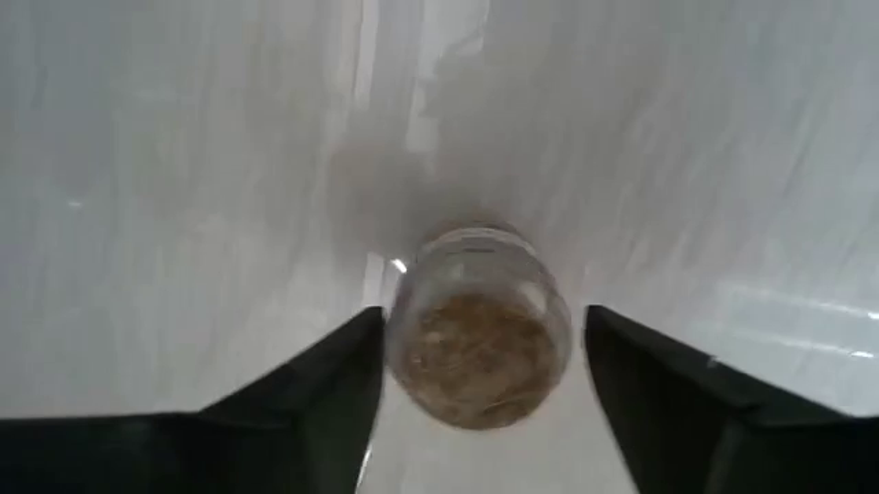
**Question:** From fingertips to the small tan-brown jar at column 480, row 327, what's the distance in m?
**Answer:** About 0.016 meters

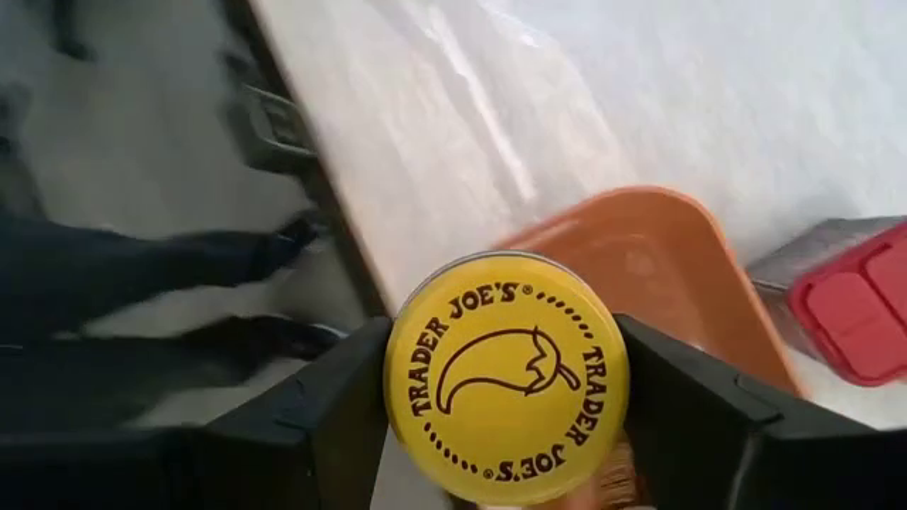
**Question:** From fingertips to the yellow-lidded jar at column 506, row 371, what's the distance in m?
**Answer:** About 0.022 meters

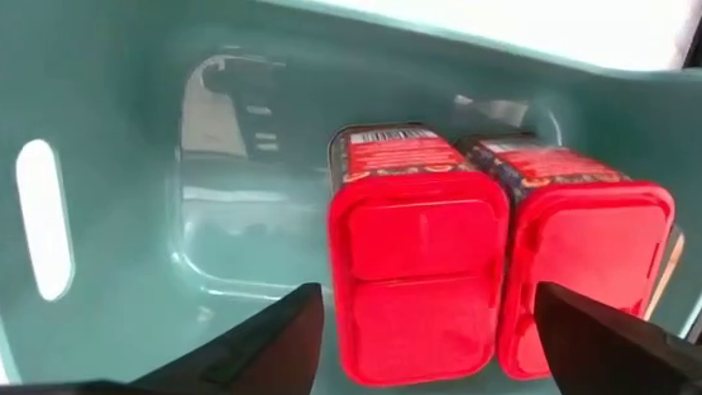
**Question:** From fingertips to the teal bin at column 109, row 151, what's the distance in m?
**Answer:** About 0.123 meters

